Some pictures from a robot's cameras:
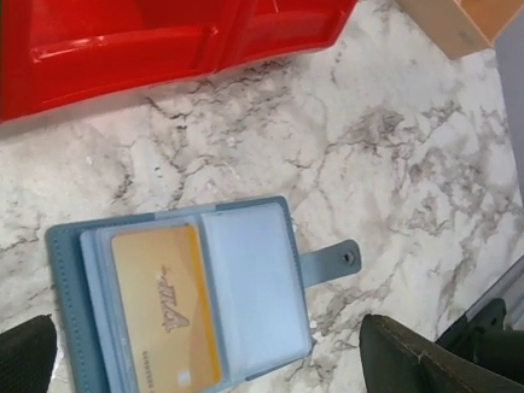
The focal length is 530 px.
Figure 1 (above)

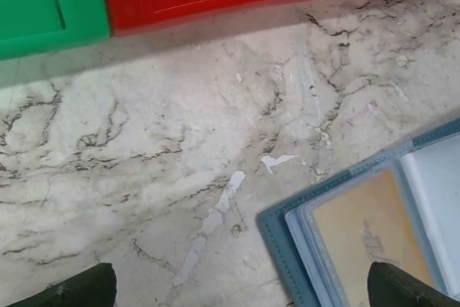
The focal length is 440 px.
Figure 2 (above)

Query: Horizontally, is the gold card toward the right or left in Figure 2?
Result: right
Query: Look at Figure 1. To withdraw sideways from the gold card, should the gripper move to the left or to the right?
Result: right
